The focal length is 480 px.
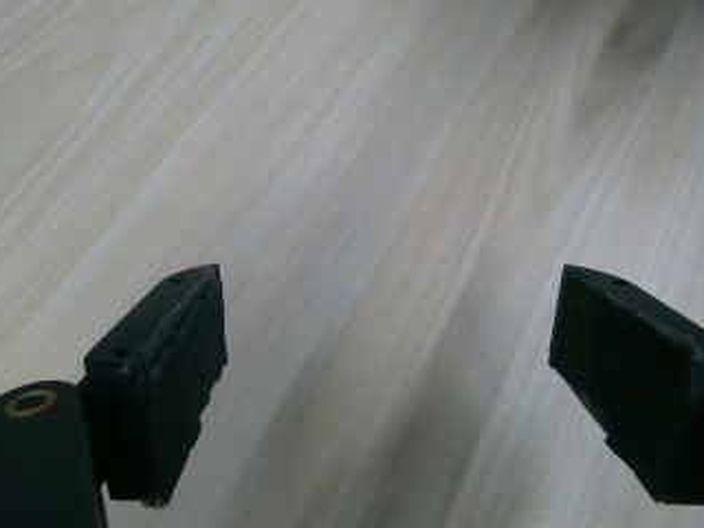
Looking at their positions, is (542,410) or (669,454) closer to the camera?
(669,454)

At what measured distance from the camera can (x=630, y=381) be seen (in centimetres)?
7.5

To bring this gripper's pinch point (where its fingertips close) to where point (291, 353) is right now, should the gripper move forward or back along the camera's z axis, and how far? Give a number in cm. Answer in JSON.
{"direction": "forward", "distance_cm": 2.2}

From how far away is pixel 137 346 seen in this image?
6.6cm

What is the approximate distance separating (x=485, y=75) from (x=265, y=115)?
82 millimetres

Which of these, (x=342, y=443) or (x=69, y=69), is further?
(x=69, y=69)

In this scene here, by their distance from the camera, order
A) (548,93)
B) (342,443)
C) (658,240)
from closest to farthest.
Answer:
1. (342,443)
2. (658,240)
3. (548,93)

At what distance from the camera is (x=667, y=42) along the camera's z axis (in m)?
0.182

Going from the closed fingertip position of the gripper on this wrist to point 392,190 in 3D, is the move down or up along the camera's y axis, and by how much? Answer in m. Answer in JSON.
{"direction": "up", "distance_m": 0.032}

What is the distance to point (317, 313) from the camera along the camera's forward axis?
14.0 cm

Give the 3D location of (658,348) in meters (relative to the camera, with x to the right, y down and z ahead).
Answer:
(0.044, 0.012, 0.069)

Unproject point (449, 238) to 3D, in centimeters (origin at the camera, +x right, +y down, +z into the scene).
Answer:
(3.1, -0.8, 15.0)

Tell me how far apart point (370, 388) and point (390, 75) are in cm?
11.3

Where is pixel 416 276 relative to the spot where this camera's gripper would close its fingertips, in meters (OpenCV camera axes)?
(0.011, -0.004, 0.031)

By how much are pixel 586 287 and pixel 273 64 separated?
0.141 metres

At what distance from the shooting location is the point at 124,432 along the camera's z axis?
2.55 inches

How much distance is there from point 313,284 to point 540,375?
6.9 centimetres

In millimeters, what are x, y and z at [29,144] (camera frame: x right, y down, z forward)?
(-112, -42, 164)

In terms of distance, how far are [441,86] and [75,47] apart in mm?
140

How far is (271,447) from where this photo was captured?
0.125 metres

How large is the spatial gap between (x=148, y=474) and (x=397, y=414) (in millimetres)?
75

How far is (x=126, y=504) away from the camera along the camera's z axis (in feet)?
0.333

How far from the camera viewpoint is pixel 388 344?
5.37 inches

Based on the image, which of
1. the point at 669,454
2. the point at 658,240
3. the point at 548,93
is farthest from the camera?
the point at 548,93

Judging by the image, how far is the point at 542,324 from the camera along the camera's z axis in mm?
139

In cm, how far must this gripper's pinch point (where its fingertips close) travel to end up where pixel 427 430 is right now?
4.1

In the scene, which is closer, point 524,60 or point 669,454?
point 669,454
